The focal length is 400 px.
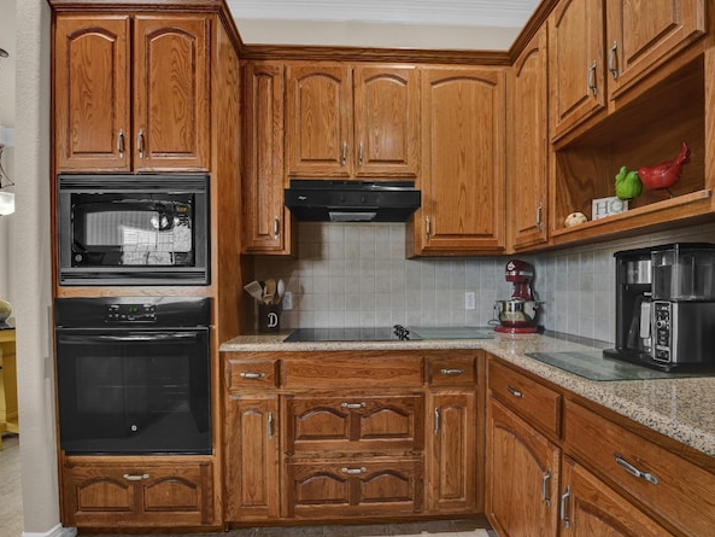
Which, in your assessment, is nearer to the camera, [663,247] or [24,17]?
[663,247]

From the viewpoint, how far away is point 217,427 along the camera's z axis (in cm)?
192

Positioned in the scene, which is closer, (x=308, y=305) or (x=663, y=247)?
(x=663, y=247)

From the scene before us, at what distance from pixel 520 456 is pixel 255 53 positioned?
240 cm

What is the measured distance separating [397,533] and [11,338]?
10.2 feet

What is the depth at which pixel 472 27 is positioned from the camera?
2.69 metres

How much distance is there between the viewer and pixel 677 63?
44.5 inches

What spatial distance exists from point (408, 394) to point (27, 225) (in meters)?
1.94

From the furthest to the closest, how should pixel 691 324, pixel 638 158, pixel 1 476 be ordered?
pixel 1 476
pixel 638 158
pixel 691 324

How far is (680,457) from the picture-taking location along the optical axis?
85cm

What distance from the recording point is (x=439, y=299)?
269 cm

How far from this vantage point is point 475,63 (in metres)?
2.32

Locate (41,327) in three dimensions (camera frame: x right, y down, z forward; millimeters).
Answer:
(-1442, 269, 1861)

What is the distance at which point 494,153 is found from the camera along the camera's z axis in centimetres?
233

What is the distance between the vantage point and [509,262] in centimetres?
251

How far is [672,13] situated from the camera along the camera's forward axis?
112cm

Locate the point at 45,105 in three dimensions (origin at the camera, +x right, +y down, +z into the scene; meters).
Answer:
(-1.45, -0.76, 1.88)

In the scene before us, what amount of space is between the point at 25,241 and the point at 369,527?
2126 millimetres

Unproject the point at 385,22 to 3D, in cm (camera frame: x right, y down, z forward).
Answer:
(19, -164, 266)

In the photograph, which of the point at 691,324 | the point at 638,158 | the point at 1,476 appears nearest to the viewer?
the point at 691,324

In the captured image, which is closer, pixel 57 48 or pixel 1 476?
pixel 57 48

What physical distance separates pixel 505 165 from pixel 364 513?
2.01 metres

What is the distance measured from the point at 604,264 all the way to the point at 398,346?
42.4 inches
